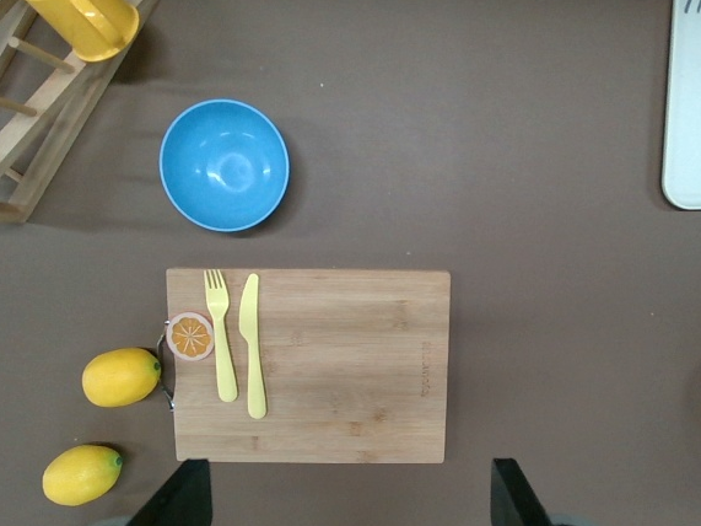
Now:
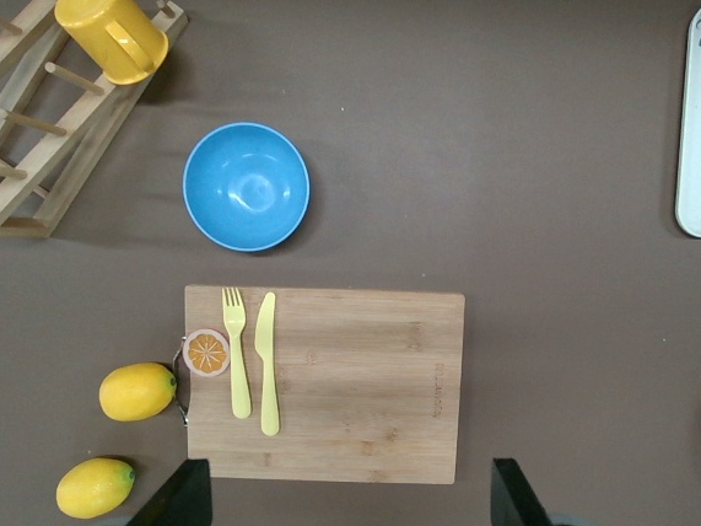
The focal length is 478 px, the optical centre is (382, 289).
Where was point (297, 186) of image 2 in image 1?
[277, 164]
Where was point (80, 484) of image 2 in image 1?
[66, 471]
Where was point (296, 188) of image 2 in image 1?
[276, 166]
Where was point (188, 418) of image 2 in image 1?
[174, 403]
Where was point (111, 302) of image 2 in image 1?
[91, 288]
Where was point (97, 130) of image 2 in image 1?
[70, 111]
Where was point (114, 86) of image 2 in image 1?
[85, 64]
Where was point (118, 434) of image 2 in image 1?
[103, 420]
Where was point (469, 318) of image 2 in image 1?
[455, 296]
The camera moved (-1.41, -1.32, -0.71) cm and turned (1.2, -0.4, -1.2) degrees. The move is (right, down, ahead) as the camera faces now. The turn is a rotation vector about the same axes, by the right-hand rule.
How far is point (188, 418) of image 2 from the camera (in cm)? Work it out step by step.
Match in image 1: (174, 403)
Lens distortion: small
Corrected for the turn = (174, 403) rotated by (-1.2, 0.4, 1.2) degrees = (174, 409)
Shift in x = 174 - 188 = -14 px
Pixels from centre = 174 - 382 = -208 px
Depth = (focal length * move right - pixels from centre * move ahead) / shift = (478 * (-1.41) - (-208) * (-0.71)) / (-14) = (-673.98 - 147.68) / (-14) = -821.66 / (-14) = 58.7 cm
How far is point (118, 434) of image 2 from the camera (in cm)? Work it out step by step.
Match in image 1: (103, 420)
Lens distortion: small
Corrected for the turn = (103, 420) rotated by (-1.2, 0.4, 1.2) degrees = (103, 424)
Shift in x = 103 - 118 = -15 px
Pixels from centre = 103 - 382 = -279 px
Depth = (focal length * move right - pixels from centre * move ahead) / shift = (478 * (-1.41) - (-279) * (-0.71)) / (-15) = (-673.98 - 198.09) / (-15) = -872.07 / (-15) = 58.1 cm
